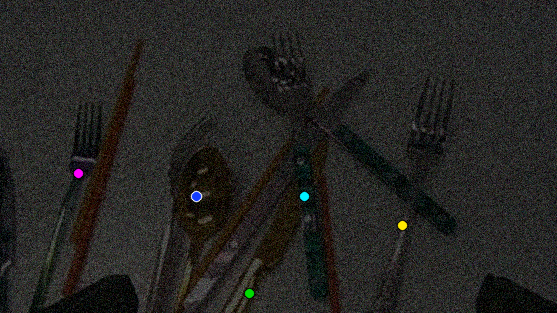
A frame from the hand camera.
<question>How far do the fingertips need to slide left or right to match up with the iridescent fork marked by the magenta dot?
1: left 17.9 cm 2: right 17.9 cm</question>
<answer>1</answer>
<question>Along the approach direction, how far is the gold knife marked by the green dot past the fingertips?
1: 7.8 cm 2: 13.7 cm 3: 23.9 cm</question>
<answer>2</answer>
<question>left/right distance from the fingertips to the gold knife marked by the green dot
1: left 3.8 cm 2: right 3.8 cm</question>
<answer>1</answer>
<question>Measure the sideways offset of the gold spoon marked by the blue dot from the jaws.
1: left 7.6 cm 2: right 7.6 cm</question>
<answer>1</answer>
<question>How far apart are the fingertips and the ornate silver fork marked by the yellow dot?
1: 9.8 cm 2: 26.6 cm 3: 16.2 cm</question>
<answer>2</answer>
